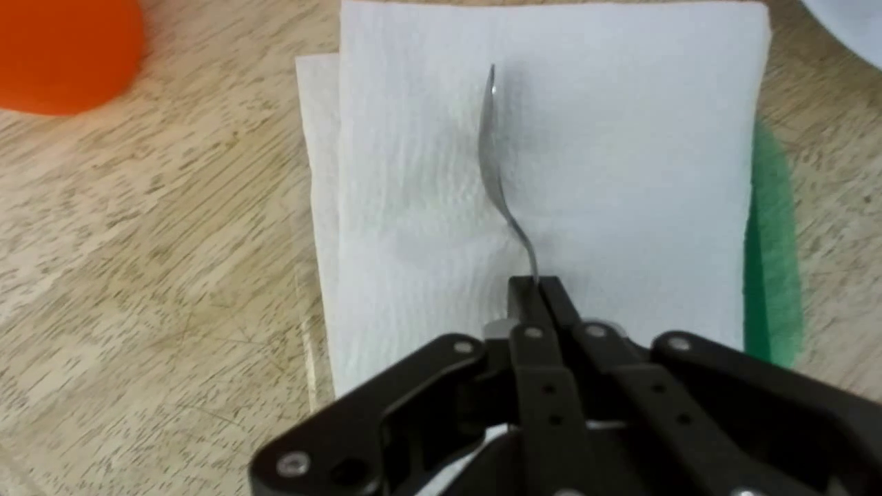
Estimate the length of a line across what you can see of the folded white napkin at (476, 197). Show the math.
Actual span ≈ 15.5 cm
Opposite edges: (312, 197), (750, 199)
Span in the image = √((750 − 312)² + (199 − 197)²) = 438 px
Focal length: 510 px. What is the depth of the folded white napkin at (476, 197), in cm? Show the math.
Distance from the camera = focal length × actual span ÷ span in the image = 510 × 15.5 ÷ 438 = 18.0 cm
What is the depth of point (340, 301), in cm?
17.5
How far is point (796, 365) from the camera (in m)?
0.19
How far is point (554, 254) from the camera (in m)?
0.17
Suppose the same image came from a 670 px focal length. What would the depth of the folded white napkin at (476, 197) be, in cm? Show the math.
Distance from the camera = focal length × actual span ÷ span in the image = 670 × 15.5 ÷ 438 = 23.7 cm
